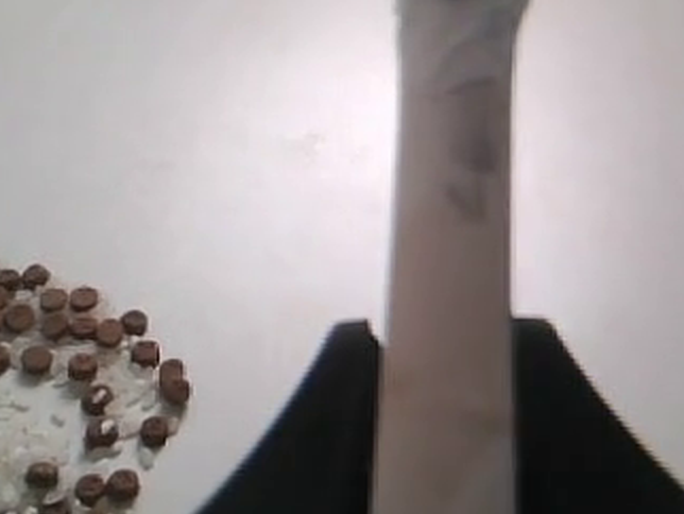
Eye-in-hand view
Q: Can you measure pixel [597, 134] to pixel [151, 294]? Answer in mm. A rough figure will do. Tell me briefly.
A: The 3D distance between pixel [597, 134] and pixel [151, 294] comes to 197 mm.
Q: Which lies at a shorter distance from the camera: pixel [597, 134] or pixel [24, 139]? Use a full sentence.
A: Of pixel [597, 134] and pixel [24, 139], nearest the camera position is pixel [24, 139].
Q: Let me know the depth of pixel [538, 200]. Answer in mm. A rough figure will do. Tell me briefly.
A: The camera is separated from pixel [538, 200] by 382 mm.
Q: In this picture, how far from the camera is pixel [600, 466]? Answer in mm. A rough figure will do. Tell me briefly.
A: Pixel [600, 466] appears at a camera distance of 85 mm.
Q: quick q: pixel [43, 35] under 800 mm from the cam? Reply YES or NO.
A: YES.
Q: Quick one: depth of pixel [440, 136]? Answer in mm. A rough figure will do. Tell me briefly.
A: The depth of pixel [440, 136] is 97 mm.
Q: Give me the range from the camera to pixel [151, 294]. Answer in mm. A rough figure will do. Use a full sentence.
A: From the look of it, pixel [151, 294] is 319 mm from the camera.
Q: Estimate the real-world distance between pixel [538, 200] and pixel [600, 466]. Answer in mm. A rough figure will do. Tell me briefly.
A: The Euclidean distance from pixel [538, 200] to pixel [600, 466] measures 303 mm.
